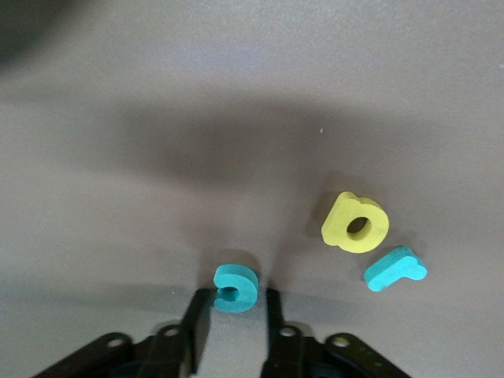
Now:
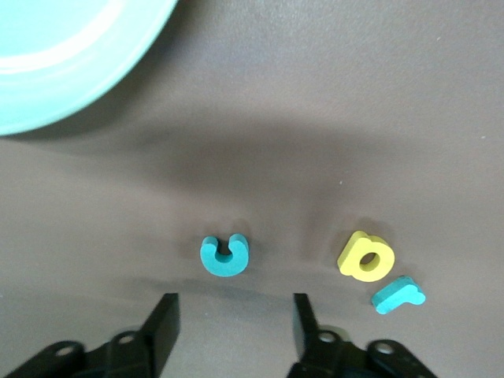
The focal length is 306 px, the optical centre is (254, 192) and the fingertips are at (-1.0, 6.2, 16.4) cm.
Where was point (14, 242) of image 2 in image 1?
out of view
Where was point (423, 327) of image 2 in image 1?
[424, 307]
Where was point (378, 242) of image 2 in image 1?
[368, 205]
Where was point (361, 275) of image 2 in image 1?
[349, 245]
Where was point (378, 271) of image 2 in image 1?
[369, 240]
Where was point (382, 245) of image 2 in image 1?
[373, 208]
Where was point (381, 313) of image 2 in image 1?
[374, 290]
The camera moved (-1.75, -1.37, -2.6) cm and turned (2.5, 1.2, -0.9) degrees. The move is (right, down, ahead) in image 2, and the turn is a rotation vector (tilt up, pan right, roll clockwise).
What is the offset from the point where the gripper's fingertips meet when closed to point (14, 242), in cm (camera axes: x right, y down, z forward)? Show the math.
Same point in image 1: out of view, so can't triangulate
Depth by eye ~ 16.2 cm
Right of the camera = (x - centre x) * depth / focal length = (14 - 254) * 16.2 / 306 = -12.7 cm
Down from the camera = (y - centre y) * depth / focal length = (242 - 192) * 16.2 / 306 = 2.6 cm
Offset = (right, down, depth) - fingertips = (-12.7, 2.6, 16.2) - (-1.0, 6.2, 16.4) = (-11.7, -3.6, -0.2) cm
Would closing now pinch that exact spot? no
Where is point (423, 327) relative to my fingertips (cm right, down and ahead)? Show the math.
Same point in image 1: (424, 307)
Lens distortion: small
Corrected for the turn = (424, 307) rotated by (-2.5, -1.2, 0.9) degrees = (417, 324)
Disparity in x = 417 - 423 = -6 px, too small to triangulate
Depth by eye ~ 17.9 cm
Right of the camera ~ 10.0 cm
Down from the camera ~ 8.0 cm
Offset = (right, down, depth) - fingertips = (10.0, 8.0, 17.9) - (-1.0, 6.2, 16.4) = (11.0, 1.8, 1.5) cm
Would closing now pinch that exact spot? no
